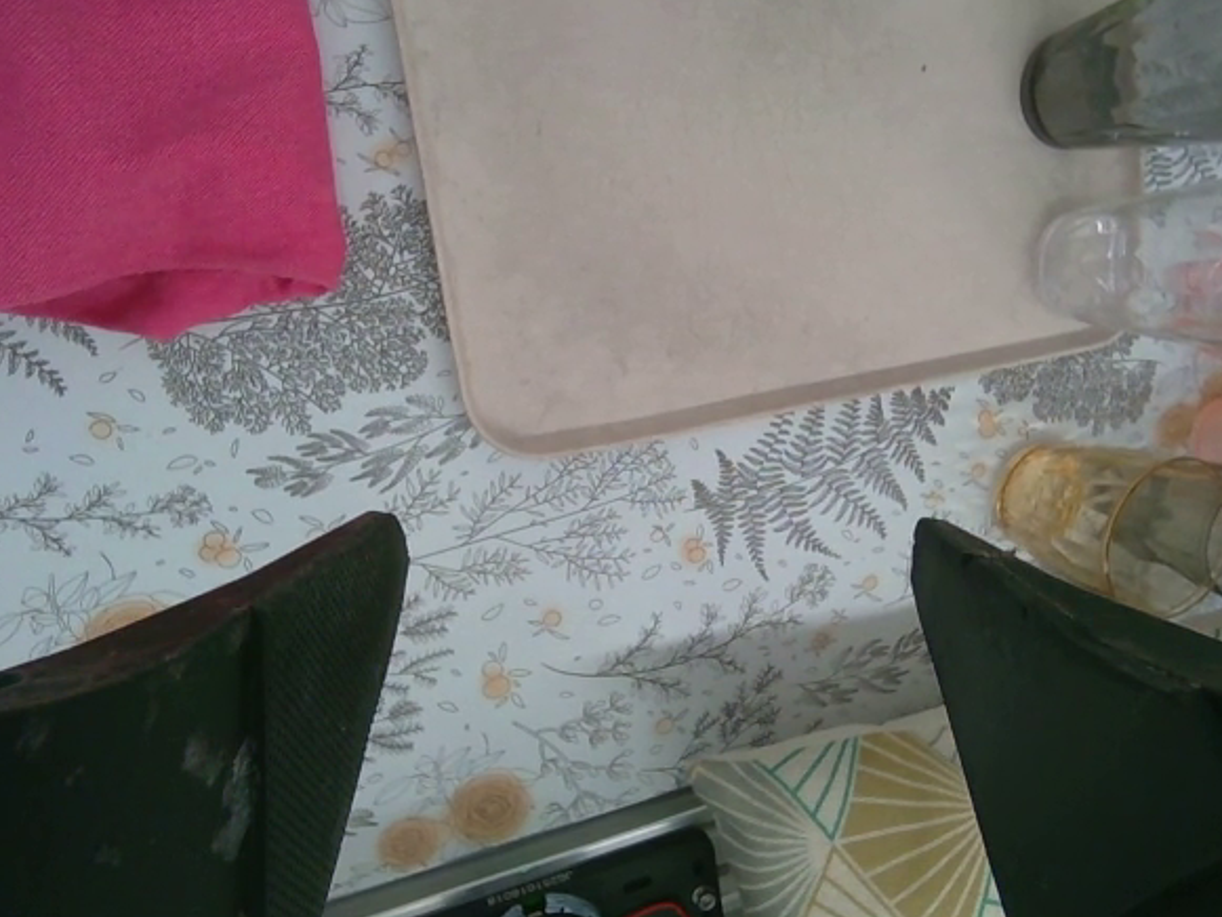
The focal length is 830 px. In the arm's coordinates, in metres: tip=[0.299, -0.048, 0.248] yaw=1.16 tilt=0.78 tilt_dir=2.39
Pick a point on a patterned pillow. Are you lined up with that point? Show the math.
Patterned pillow: at (846, 825)
Going straight down, the gripper lands at: (502, 397)
Offset right in the picture ≈ 0.133 m
Offset up in the picture ≈ -0.185 m
Picture right, in the arm's axes = (cos(yaw), sin(yaw)) = (cos(1.16), sin(1.16)) = (0.399, 0.917)
Picture up, in the arm's axes = (-sin(yaw), cos(yaw)) = (-0.917, 0.399)
Move = offset right * picture right + offset up * picture up = 0.133 * (0.399, 0.917) + (-0.185) * (-0.917, 0.399) = (0.223, 0.048) m
Target = tip + move = (0.299, -0.048) + (0.223, 0.048) = (0.522, 0.000) m
Distance to move = sqrt(0.223^2 + 0.048^2) = 0.228 m
Lined up (within 0.02 m)? 0.228 >= 0.02, so no
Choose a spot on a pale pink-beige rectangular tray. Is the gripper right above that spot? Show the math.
Pale pink-beige rectangular tray: at (737, 173)
Going straight down, the gripper lands at: (502, 397)
Offset right in the picture ≈ 0.113 m
Offset up in the picture ≈ 0.102 m
Picture right, in the arm's axes = (cos(yaw), sin(yaw)) = (cos(1.16), sin(1.16)) = (0.399, 0.917)
Picture up, in the arm's axes = (-sin(yaw), cos(yaw)) = (-0.917, 0.399)
Move = offset right * picture right + offset up * picture up = 0.113 * (0.399, 0.917) + 0.102 * (-0.917, 0.399) = (-0.048, 0.144) m
Target = tip + move = (0.299, -0.048) + (-0.048, 0.144) = (0.251, 0.096) m
Distance to move = sqrt((-0.048)^2 + 0.144^2) = 0.152 m
Lined up (within 0.02 m)? 0.152 >= 0.02, so no
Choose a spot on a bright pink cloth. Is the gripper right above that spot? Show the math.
Bright pink cloth: at (158, 165)
Going straight down, the gripper lands at: (502, 397)
Offset right in the picture ≈ -0.121 m
Offset up in the picture ≈ 0.090 m
Picture right, in the arm's axes = (cos(yaw), sin(yaw)) = (cos(1.16), sin(1.16)) = (0.399, 0.917)
Picture up, in the arm's axes = (-sin(yaw), cos(yaw)) = (-0.917, 0.399)
Move = offset right * picture right + offset up * picture up = -0.121 * (0.399, 0.917) + 0.090 * (-0.917, 0.399) = (-0.131, -0.075) m
Target = tip + move = (0.299, -0.048) + (-0.131, -0.075) = (0.168, -0.123) m
Distance to move = sqrt((-0.131)^2 + (-0.075)^2) = 0.151 m
Lined up (within 0.02 m)? 0.151 >= 0.02, so no
